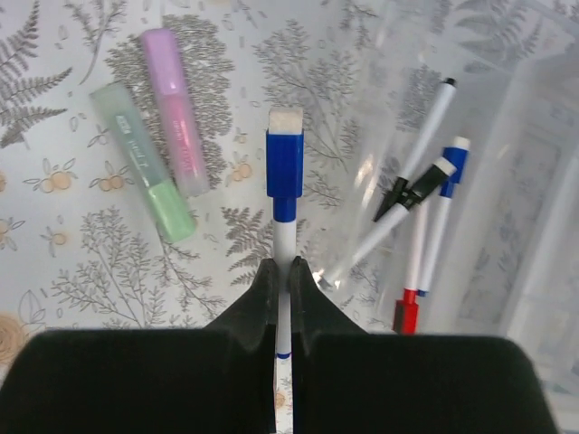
[request] Would the frosted green highlighter at x=113, y=103 sit on the right once the photo is rotated through 180 degrees?
[reply] Yes.
[request] Which way, left or right, should you tell someone standing in front of the camera and facing it to turn so the frosted green highlighter at x=113, y=103 is straight ahead?
[reply] Right.
